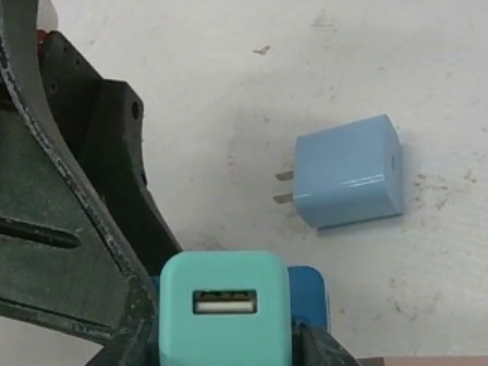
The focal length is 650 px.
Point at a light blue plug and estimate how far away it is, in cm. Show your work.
Position in the image: (348, 174)
Opposite edges: (338, 127), (355, 221)
Apparent span = √((355 − 338)² + (221 − 127)²) = 96 px
True span ≈ 4.3 cm
Distance = focal length × true span ÷ apparent span = 650 × 4.3 ÷ 96 = 29.1 cm
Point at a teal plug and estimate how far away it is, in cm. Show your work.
Position in the image: (223, 341)
Opposite edges: (159, 357), (292, 357)
Apparent span = 292 − 159 = 133 px
True span ≈ 2.5 cm
Distance = focal length × true span ÷ apparent span = 650 × 2.5 ÷ 133 = 12.2 cm
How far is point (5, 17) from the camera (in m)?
0.180
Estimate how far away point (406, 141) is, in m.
0.302
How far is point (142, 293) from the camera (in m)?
0.171
